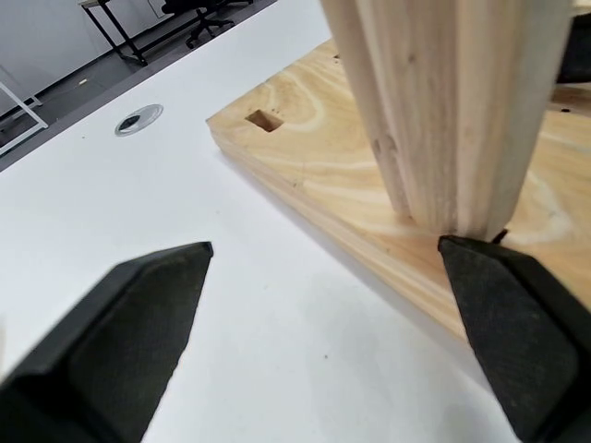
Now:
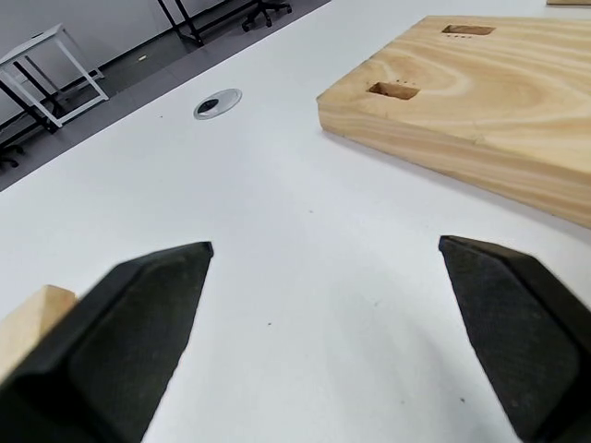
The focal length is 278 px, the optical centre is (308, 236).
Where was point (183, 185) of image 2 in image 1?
[102, 199]
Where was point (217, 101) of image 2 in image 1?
[138, 117]
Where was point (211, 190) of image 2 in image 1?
[128, 200]
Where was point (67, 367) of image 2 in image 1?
on the gripper
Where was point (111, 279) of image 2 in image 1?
on the gripper
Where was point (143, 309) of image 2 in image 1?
on the gripper
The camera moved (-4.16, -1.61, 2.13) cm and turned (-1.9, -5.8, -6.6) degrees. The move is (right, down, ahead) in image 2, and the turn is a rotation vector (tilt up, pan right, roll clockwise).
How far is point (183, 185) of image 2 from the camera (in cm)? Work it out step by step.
Same point in image 1: (102, 199)
Lens distortion: small
With the camera's turn undone = (102, 199) rotated by (1.9, 5.8, 6.6) degrees = (147, 172)
Disparity in x = 147 − 183 = -36 px
Pixels from centre = 147 − 308 = -161 px
Depth = (focal length × move right − pixels from centre × move ahead) ÷ disparity = (278 × (-4.16) − (-161) × 2.13) ÷ (-36) = (-1156.48 − (-342.93)) ÷ (-36) = -813.55 ÷ (-36) = 22.6 cm
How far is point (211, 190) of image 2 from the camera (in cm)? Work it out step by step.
Same point in image 1: (128, 200)
Lens distortion: small
With the camera's turn undone = (128, 200) rotated by (1.9, 5.8, 6.6) degrees = (170, 175)
Disparity in x = 170 − 211 = -41 px
Pixels from centre = 170 − 308 = -138 px
Depth = (focal length × move right − pixels from centre × move ahead) ÷ disparity = (278 × (-4.16) − (-138) × 2.13) ÷ (-41) = (-1156.48 − (-293.94)) ÷ (-41) = -862.54 ÷ (-41) = 21.0 cm
